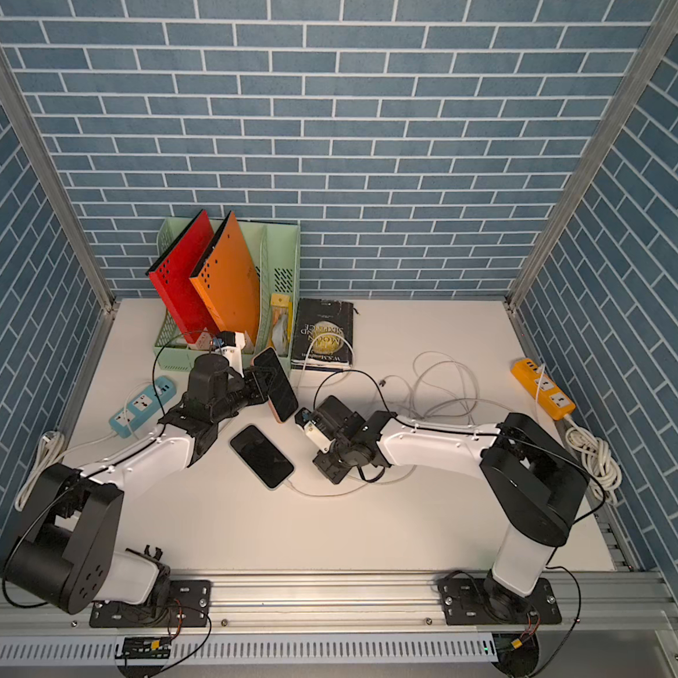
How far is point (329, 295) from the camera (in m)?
1.27
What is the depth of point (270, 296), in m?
1.19
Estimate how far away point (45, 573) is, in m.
0.42
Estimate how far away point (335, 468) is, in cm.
81.6
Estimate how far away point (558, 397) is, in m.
0.99
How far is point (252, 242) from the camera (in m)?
1.06
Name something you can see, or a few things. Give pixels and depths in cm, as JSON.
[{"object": "phone with blue case", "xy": [271, 466], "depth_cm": 91.1}, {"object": "aluminium base rail", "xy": [316, 627], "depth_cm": 73.9}, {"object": "yellow item in organizer", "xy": [281, 307], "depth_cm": 118.8}, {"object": "green plastic file organizer", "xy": [171, 346], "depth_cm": 111.7}, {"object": "red folder", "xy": [170, 275], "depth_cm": 88.7}, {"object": "black book", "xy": [323, 342], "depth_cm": 110.2}]
